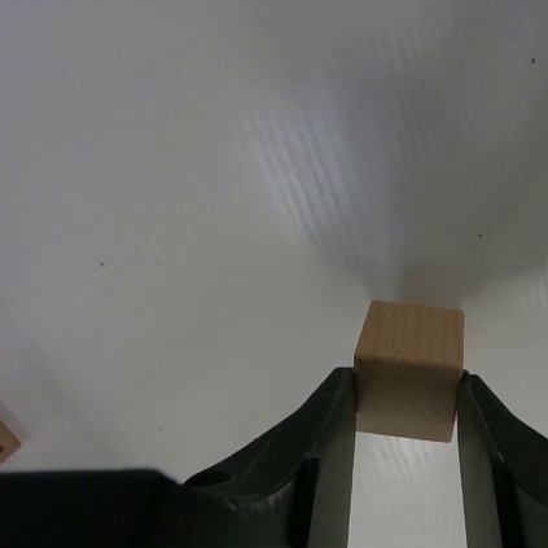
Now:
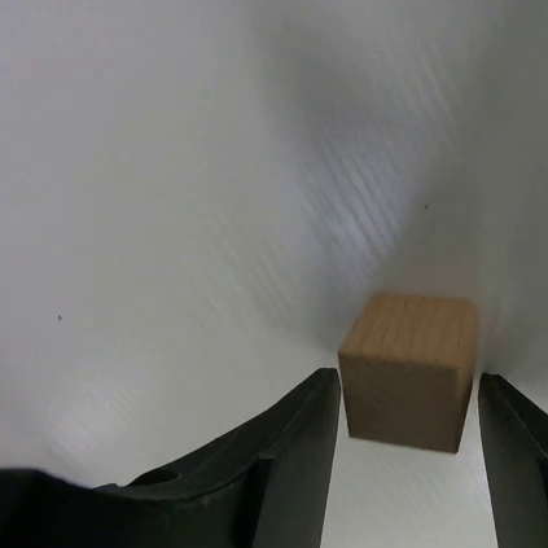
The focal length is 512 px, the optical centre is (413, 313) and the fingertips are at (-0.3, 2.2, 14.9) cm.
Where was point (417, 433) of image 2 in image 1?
[419, 426]
